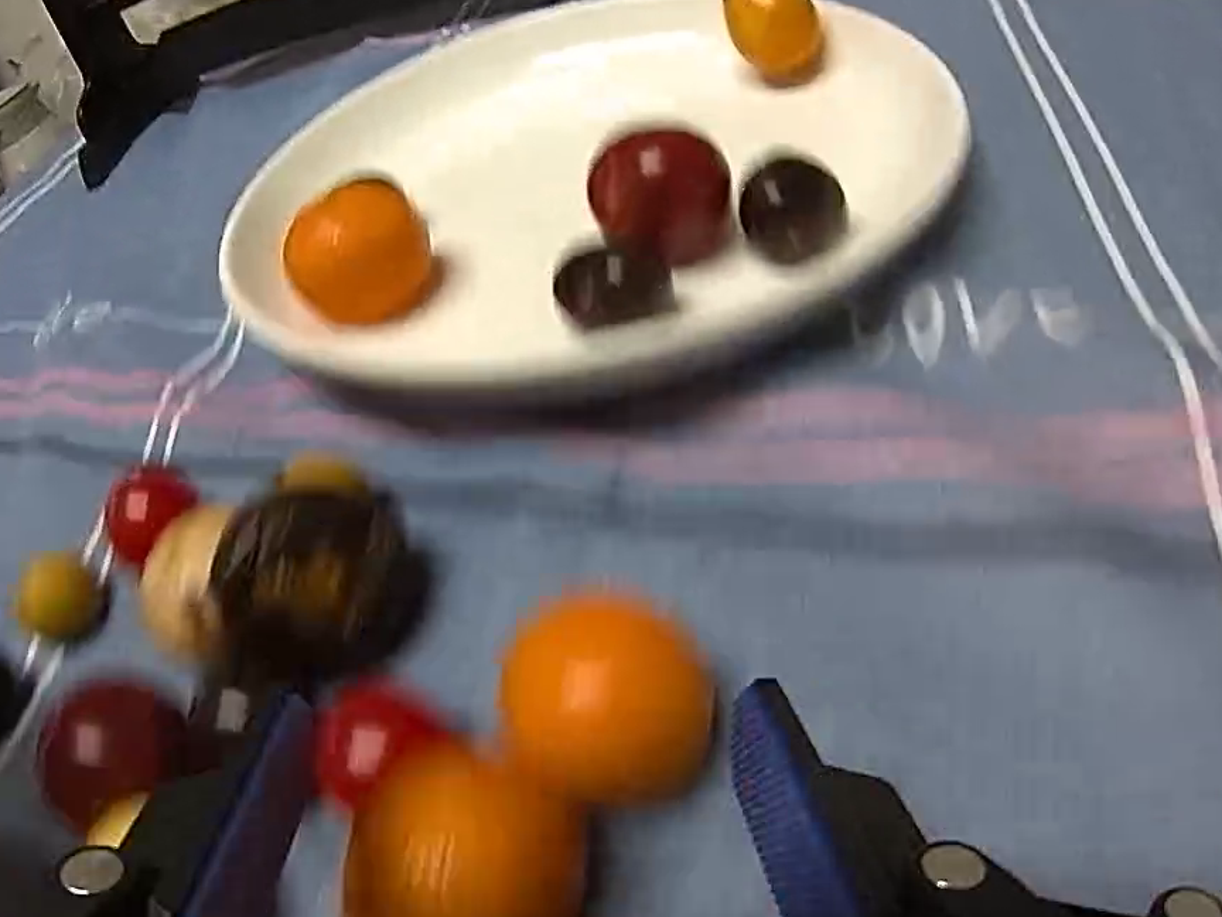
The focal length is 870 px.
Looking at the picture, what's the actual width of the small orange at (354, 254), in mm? 43 millimetres
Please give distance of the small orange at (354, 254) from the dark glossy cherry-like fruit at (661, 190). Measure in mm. 91 millimetres
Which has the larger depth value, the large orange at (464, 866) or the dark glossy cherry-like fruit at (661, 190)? The dark glossy cherry-like fruit
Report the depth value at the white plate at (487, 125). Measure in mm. 347 millimetres
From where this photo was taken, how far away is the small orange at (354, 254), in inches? 10 inches
